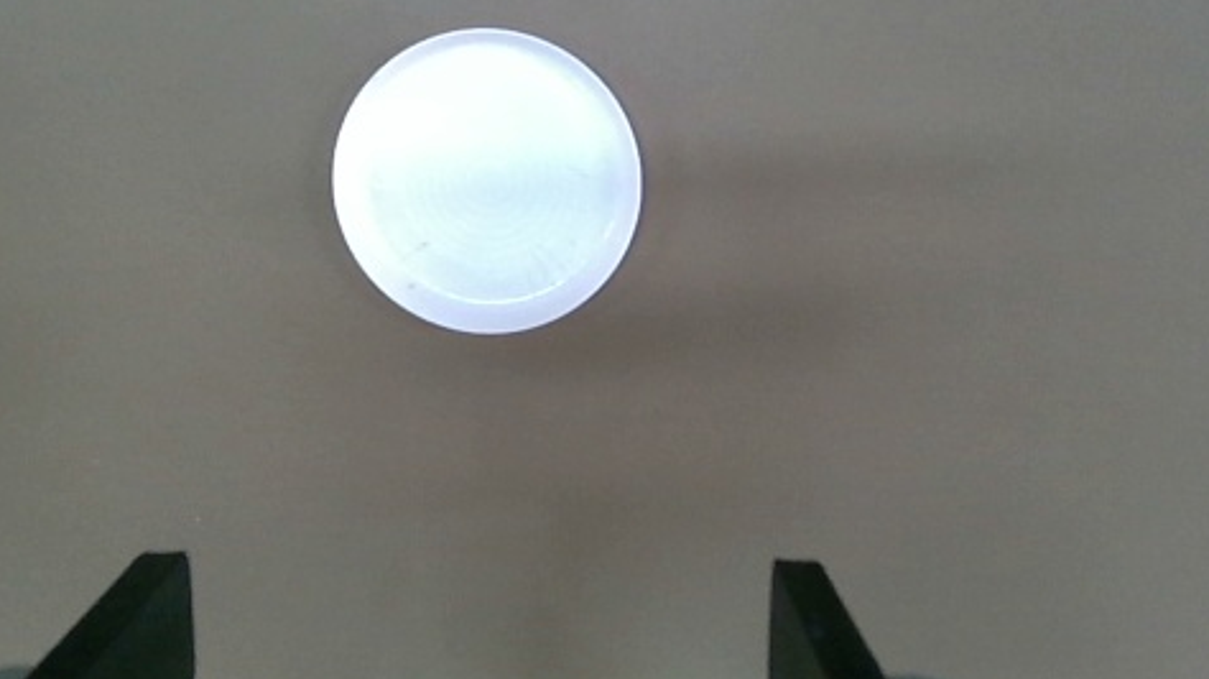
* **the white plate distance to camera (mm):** 599
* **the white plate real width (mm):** 185
